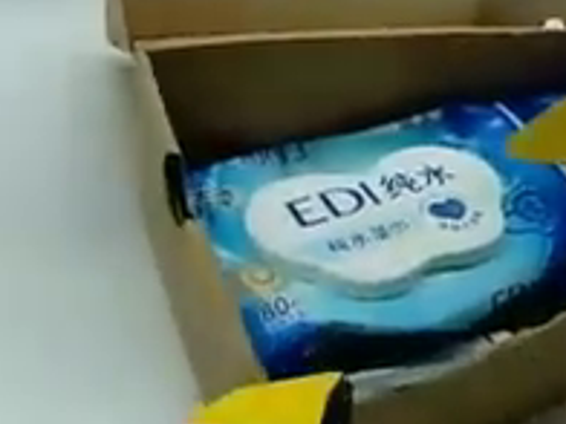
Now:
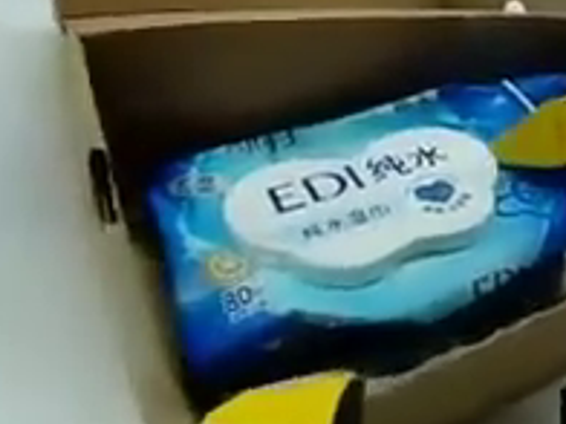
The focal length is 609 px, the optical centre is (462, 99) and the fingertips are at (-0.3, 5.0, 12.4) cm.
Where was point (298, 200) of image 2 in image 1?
[319, 215]
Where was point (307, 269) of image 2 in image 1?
[338, 282]
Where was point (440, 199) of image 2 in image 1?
[454, 216]
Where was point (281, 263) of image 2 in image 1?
[312, 276]
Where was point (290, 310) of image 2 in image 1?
[326, 320]
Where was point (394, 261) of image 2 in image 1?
[417, 274]
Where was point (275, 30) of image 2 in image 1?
[333, 47]
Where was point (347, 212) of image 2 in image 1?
[369, 227]
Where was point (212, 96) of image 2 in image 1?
[272, 109]
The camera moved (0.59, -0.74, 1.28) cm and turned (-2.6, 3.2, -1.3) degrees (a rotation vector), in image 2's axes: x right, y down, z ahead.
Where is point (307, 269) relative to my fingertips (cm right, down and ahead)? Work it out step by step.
Same point in image 1: (338, 282)
Lens distortion: too large to triangulate
Depth ≈ 18.9 cm
Right of the camera ≈ -5.0 cm
Down from the camera ≈ 5.6 cm
From the fingertips = (right, down, depth) - fingertips = (-5.0, 5.6, 18.9) - (-0.3, 5.0, 12.4) = (-4.7, 0.6, 6.5) cm
Is that point where the fingertips would close? no
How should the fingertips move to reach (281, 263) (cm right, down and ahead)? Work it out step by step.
Same point in image 1: (312, 276)
Lens distortion: too large to triangulate
Depth ≈ 18.9 cm
Right of the camera ≈ -5.9 cm
Down from the camera ≈ 5.4 cm
From the fingertips = (right, down, depth) - fingertips = (-5.9, 5.4, 18.9) - (-0.3, 5.0, 12.4) = (-5.6, 0.4, 6.5) cm
Is that point where the fingertips would close? no
